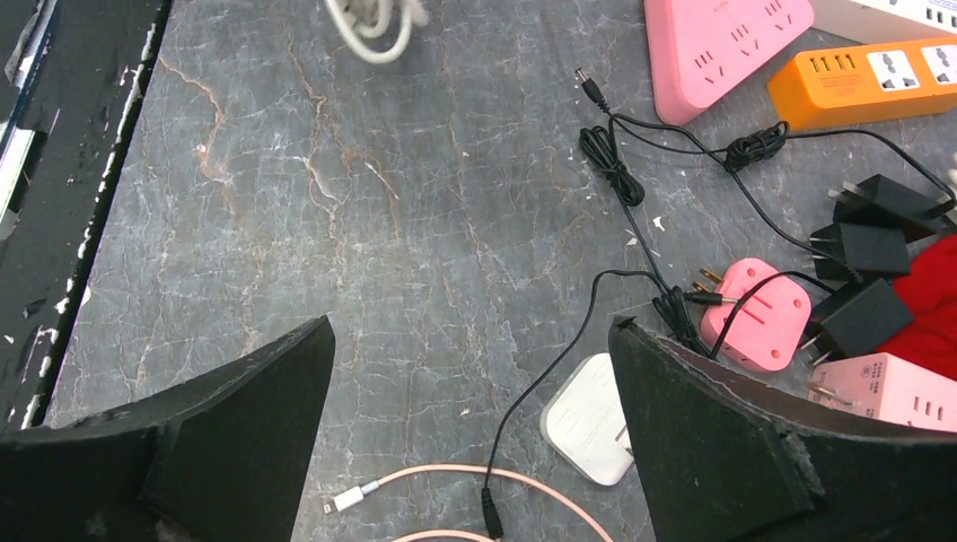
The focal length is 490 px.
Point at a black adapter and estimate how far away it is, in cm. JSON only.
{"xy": [868, 247], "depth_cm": 32.3}
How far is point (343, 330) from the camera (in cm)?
29.0
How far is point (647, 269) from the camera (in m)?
0.327
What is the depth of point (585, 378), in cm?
28.4
